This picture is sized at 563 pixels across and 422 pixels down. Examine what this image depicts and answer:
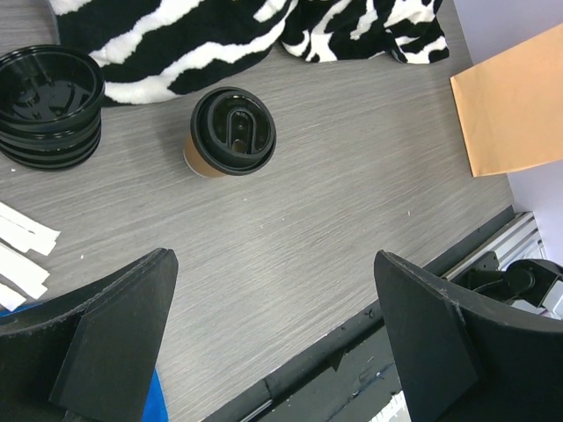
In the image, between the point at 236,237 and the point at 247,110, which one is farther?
the point at 236,237

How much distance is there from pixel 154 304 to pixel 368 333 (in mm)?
465

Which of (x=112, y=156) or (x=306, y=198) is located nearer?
(x=112, y=156)

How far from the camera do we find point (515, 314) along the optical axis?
0.078 m

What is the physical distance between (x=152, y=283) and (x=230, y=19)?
0.345 metres

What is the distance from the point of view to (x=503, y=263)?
0.724m

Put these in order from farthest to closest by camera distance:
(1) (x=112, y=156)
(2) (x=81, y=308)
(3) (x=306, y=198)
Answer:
(3) (x=306, y=198), (1) (x=112, y=156), (2) (x=81, y=308)

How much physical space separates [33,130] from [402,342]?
11.42 inches

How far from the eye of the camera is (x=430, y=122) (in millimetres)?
655

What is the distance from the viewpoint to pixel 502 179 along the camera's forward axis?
2.511 feet

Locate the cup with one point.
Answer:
[232, 135]

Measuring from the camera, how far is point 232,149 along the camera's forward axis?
0.332 m

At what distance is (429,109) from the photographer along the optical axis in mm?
658

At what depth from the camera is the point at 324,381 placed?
1.531 ft

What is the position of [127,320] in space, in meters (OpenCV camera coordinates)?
(-0.046, 0.032, 0.101)

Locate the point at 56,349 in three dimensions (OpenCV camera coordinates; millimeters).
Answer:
(-46, 28, 69)

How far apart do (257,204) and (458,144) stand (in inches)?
18.79

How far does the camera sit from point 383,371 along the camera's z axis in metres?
0.521
